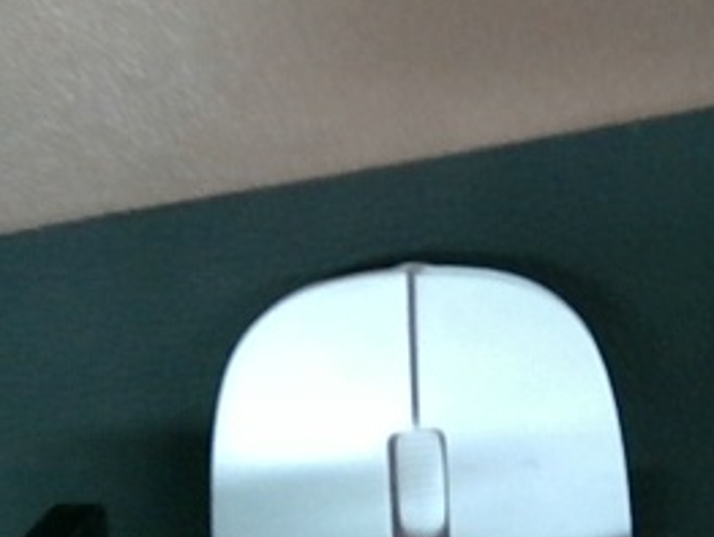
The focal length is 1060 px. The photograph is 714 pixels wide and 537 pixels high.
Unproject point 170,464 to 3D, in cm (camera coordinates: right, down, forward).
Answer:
(-2.8, 3.0, 17.0)

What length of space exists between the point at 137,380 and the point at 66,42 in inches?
2.03

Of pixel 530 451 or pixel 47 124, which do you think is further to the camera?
pixel 47 124

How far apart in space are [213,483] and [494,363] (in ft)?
0.130

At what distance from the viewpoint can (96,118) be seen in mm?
159

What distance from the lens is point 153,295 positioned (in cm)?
16.4

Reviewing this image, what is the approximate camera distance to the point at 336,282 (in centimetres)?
14.6

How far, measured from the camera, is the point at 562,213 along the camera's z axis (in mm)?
154

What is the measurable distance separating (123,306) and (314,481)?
0.044 m

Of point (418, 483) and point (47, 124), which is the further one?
point (47, 124)

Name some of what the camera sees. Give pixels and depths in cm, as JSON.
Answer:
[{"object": "mouse", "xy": [421, 530], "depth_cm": 14.0}]

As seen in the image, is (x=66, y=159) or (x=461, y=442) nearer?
(x=461, y=442)

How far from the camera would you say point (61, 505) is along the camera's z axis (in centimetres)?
15.8

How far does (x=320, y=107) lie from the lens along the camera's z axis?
155 millimetres

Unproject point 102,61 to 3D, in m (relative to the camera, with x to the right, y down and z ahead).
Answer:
(-0.037, -0.030, 0.156)

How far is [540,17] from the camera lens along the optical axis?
0.149 m

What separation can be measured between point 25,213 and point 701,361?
10.4cm

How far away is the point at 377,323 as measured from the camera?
139mm
